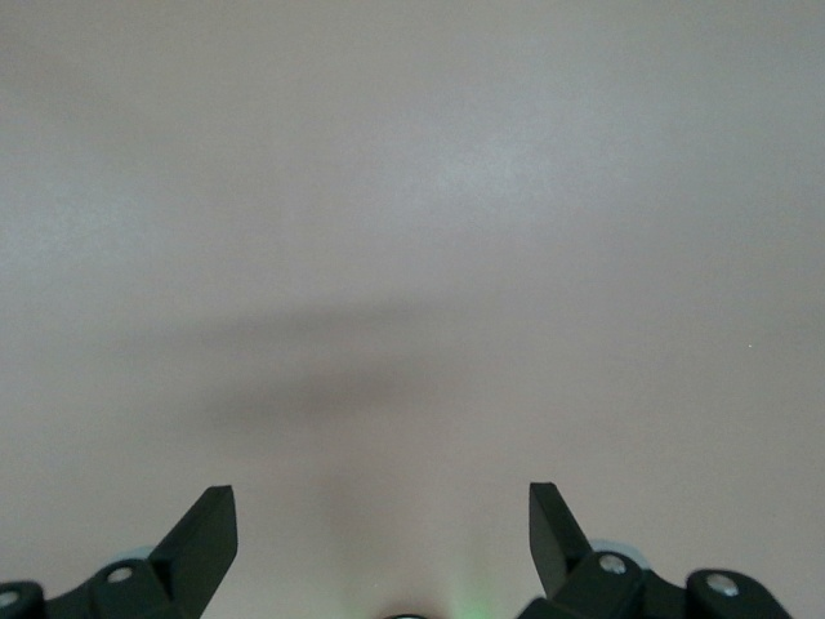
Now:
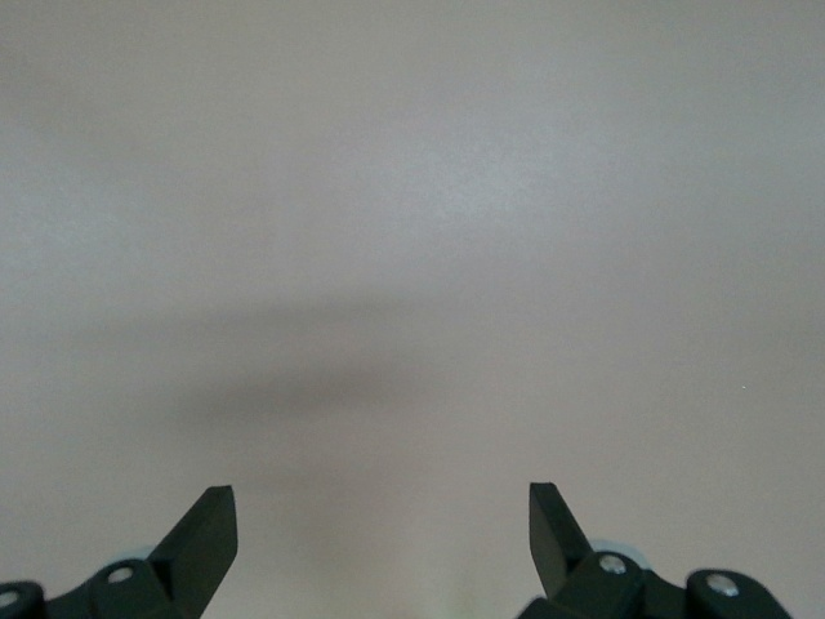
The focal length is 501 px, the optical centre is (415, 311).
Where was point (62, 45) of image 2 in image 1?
[78, 38]
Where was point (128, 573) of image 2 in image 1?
on the gripper
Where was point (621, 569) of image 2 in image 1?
on the gripper
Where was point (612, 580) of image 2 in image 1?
on the gripper
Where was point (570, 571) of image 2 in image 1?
on the gripper
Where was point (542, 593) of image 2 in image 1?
on the gripper
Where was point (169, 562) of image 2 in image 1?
on the gripper
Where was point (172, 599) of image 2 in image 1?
on the gripper
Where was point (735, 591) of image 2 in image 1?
on the gripper
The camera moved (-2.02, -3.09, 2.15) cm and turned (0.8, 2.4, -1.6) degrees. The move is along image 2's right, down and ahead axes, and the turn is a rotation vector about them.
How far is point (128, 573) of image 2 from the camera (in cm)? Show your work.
In image 1: it moves with the camera, so can't triangulate
Depth ≈ 10.4 cm
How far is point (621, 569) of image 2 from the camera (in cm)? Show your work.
In image 1: it moves with the camera, so can't triangulate
Depth ≈ 10.2 cm
